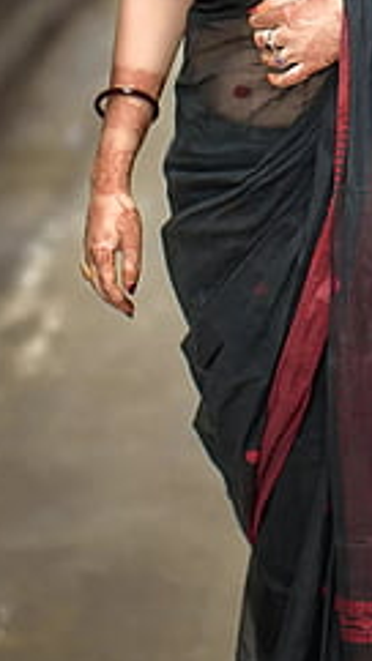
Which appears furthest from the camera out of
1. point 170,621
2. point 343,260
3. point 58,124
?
point 58,124

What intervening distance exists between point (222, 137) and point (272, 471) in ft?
1.37

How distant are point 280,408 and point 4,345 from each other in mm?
2838

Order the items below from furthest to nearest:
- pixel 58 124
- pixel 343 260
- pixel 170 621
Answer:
pixel 58 124 > pixel 170 621 > pixel 343 260

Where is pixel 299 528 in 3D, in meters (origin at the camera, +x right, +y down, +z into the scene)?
(0.14, 0.25, 3.15)

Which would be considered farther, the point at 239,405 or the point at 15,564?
the point at 15,564

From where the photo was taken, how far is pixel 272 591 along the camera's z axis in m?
3.20

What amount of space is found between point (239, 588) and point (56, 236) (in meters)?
2.32

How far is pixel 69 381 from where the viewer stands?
18.4ft

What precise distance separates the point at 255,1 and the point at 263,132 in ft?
0.53

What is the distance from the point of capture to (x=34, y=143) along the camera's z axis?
7.67 meters

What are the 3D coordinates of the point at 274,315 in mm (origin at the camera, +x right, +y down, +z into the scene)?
(108, -18, 3095)

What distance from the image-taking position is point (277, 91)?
3.08 meters

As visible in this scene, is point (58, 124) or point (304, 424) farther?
point (58, 124)

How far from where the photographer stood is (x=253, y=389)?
3129 mm

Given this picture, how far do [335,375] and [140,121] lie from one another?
46 centimetres

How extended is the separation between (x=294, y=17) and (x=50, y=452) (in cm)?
236

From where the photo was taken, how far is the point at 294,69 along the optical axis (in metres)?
2.98

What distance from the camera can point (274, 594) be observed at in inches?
126

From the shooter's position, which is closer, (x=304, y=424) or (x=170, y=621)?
(x=304, y=424)

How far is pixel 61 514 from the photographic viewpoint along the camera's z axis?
489 centimetres

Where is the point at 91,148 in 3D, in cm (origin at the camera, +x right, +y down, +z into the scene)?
(-29, -55, 764)

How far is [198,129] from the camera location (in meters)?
3.15
